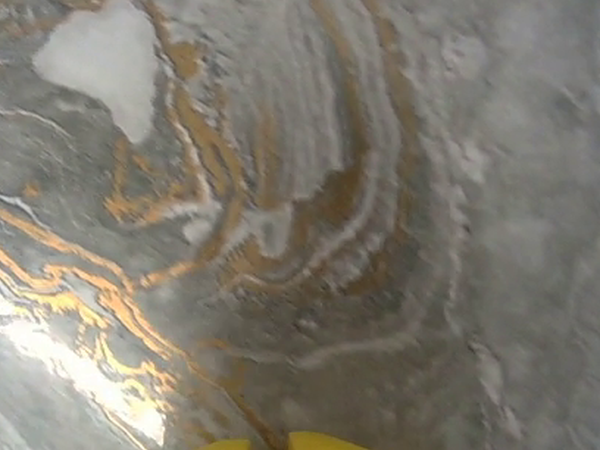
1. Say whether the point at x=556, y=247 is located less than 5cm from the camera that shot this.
Nope.
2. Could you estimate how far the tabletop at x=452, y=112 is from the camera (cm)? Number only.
8.6
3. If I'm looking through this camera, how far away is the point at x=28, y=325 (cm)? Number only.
9.3
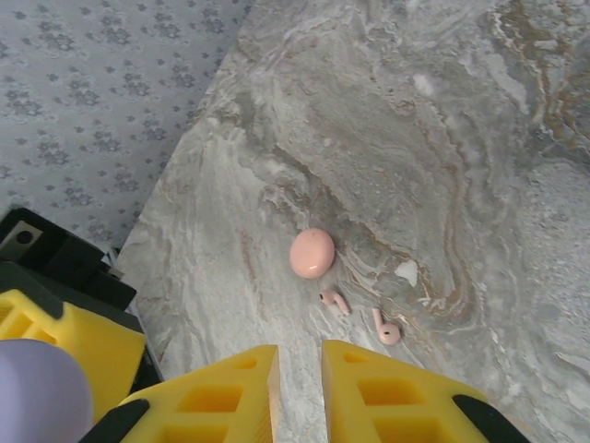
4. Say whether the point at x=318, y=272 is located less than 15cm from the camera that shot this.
Nope.
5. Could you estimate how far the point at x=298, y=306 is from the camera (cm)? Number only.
35.5
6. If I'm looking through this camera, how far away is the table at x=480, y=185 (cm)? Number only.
27.3
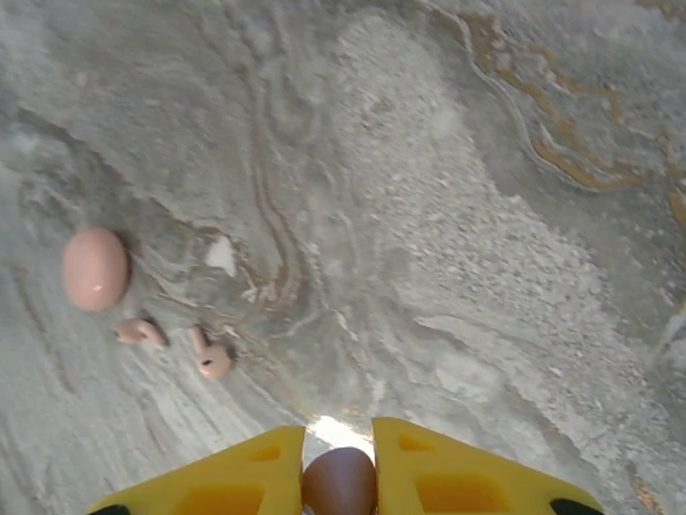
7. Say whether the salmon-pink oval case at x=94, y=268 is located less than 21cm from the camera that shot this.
Nope.
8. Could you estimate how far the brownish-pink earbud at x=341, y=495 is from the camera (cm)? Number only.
8.5
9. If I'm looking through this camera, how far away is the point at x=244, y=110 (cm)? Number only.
24.8
